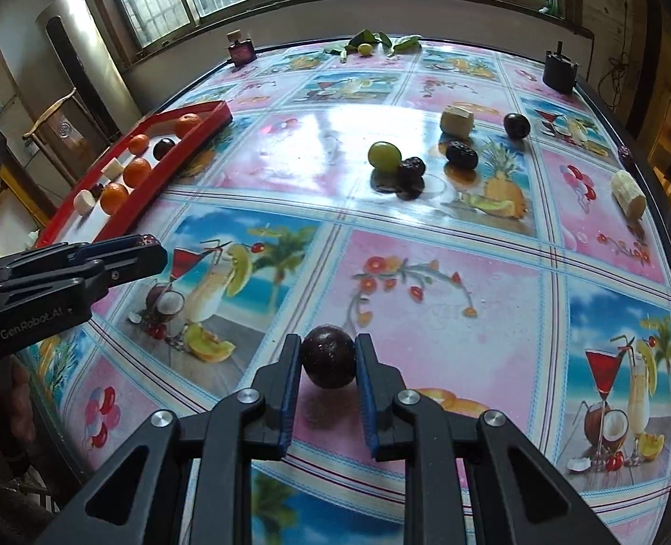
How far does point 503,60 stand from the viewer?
346 millimetres

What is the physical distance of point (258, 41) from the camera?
3.496ft

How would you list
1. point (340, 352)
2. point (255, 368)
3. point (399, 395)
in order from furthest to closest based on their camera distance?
point (255, 368)
point (340, 352)
point (399, 395)

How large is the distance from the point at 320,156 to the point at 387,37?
0.369m

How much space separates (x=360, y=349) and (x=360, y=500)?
0.072 meters

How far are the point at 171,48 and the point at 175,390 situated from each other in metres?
1.947

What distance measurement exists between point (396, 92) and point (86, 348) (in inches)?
16.21

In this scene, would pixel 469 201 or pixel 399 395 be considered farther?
pixel 469 201

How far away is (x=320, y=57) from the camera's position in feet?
1.390

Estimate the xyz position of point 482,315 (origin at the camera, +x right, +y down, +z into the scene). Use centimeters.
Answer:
(7.9, 2.3, 13.8)

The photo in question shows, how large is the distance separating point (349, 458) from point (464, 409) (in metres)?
0.058

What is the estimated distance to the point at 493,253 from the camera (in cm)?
15.7

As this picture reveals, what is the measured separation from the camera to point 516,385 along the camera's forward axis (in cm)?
11.4

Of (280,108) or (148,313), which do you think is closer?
(148,313)

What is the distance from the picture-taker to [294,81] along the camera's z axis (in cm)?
36.0

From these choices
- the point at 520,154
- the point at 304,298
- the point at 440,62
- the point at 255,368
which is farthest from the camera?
the point at 440,62

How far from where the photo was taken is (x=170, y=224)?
220 mm

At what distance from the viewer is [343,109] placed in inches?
10.83

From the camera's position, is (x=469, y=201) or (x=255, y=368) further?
(x=469, y=201)

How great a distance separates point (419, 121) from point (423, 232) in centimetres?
14.4

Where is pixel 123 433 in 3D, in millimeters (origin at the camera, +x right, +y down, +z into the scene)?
(-132, 102, 120)

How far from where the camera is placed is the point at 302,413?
0.407ft

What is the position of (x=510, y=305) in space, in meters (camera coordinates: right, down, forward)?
(0.098, 0.019, 0.137)
